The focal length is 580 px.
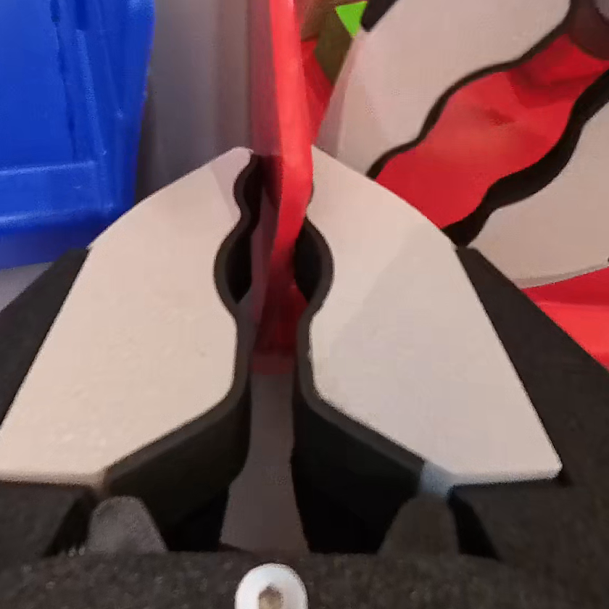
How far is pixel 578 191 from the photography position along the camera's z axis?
120 mm

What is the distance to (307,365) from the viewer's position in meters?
0.08

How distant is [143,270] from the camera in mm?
90

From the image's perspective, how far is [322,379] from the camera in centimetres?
7.6

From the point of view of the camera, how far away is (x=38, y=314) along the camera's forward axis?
0.272 ft
